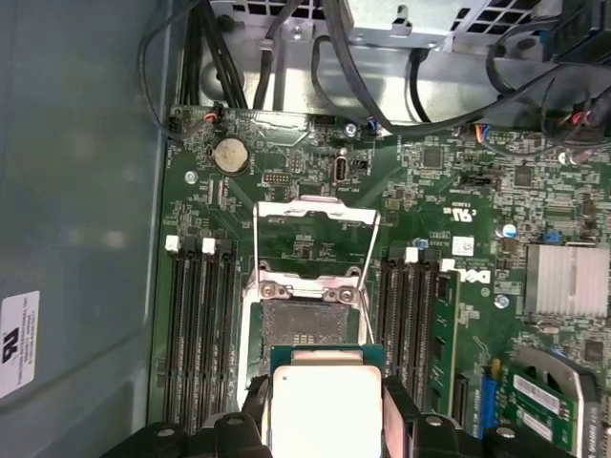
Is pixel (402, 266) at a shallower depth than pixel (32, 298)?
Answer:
No
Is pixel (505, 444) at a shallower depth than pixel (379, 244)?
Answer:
Yes
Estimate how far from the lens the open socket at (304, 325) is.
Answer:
I'd estimate 22.5 cm.
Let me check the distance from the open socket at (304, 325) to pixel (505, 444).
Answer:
They're about 13.7 cm apart.
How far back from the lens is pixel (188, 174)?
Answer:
That's 22.7 cm.
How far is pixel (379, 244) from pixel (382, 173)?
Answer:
Roughly 4.4 cm in a straight line.
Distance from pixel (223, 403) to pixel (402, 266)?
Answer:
I'd say 13.4 cm.
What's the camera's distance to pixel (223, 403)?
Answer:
I'd estimate 22.5 cm.
